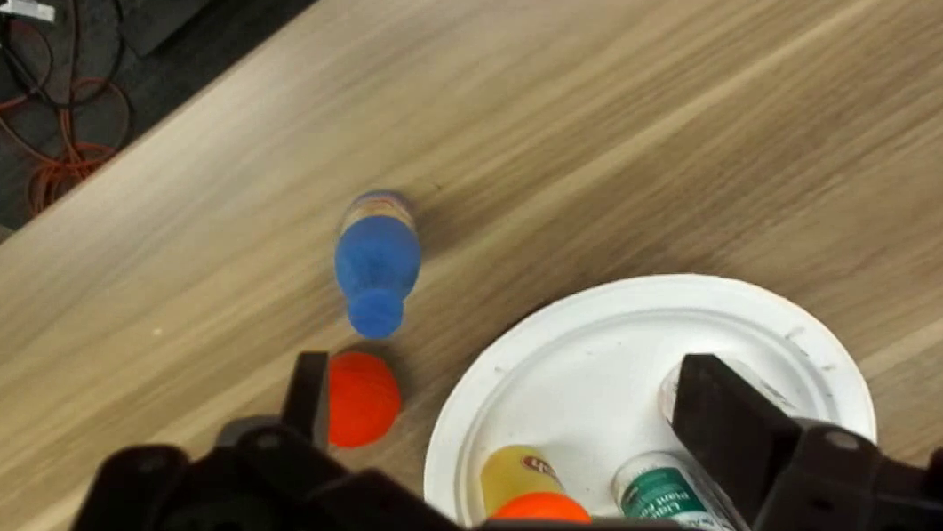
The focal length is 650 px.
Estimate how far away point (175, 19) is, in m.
1.246
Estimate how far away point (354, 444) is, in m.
0.294
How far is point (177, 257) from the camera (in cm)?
30.7
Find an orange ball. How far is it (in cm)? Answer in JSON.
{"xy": [362, 381], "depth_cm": 28.6}
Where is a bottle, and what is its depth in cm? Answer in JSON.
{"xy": [377, 245], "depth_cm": 22.5}
